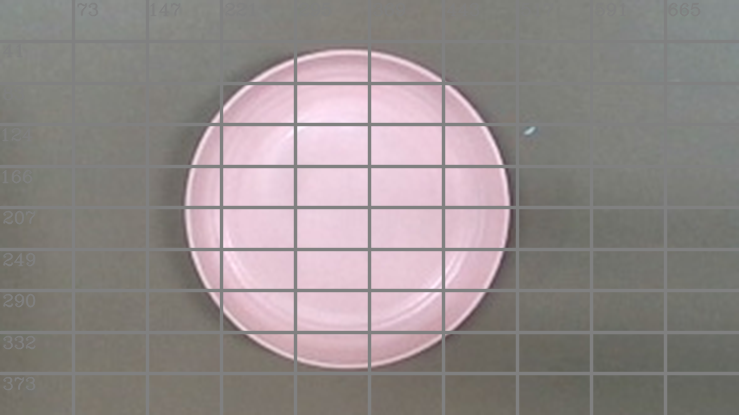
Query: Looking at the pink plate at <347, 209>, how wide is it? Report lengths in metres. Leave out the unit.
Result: 0.200
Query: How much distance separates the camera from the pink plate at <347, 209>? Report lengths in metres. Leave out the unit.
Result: 0.613
